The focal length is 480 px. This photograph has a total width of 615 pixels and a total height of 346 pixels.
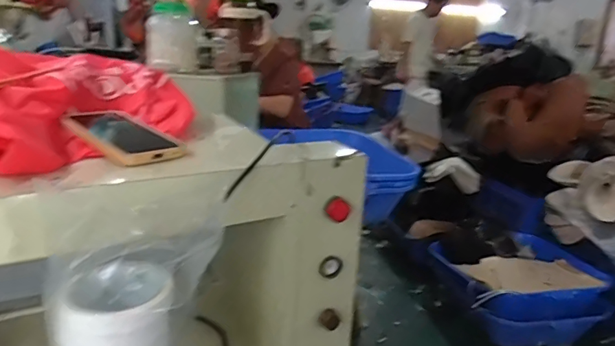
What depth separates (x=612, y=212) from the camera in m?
1.833

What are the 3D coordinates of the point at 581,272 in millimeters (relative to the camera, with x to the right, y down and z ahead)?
(1072, 389, 1892)

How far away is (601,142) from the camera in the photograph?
7.569 ft

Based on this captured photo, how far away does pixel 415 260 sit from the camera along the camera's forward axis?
91.41 inches

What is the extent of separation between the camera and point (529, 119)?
2.195 metres

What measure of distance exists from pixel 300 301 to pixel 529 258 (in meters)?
1.783

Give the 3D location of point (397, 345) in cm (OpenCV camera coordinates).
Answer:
(33.8, 64.7, 181.8)

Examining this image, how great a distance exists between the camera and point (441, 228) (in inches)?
91.36

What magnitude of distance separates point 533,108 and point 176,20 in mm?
1638

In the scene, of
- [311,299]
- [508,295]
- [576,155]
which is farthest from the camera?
[576,155]

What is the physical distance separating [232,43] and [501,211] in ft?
5.232

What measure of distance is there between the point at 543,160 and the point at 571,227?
40.5 centimetres

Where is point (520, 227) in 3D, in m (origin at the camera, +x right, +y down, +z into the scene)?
(1.023, 0.262, 2.316)

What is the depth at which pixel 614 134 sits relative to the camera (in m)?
2.321

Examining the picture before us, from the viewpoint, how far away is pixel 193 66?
1363 millimetres

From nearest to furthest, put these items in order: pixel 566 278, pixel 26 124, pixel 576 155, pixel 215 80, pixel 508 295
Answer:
pixel 26 124 → pixel 215 80 → pixel 508 295 → pixel 566 278 → pixel 576 155

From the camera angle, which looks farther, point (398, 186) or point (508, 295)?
point (508, 295)

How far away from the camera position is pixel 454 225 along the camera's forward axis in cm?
230.6

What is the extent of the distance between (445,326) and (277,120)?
104.2 cm

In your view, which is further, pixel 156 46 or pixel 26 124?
pixel 156 46

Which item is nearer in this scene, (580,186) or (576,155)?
(580,186)

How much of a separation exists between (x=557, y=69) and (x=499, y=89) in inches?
11.42

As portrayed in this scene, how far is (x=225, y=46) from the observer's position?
4.516 ft
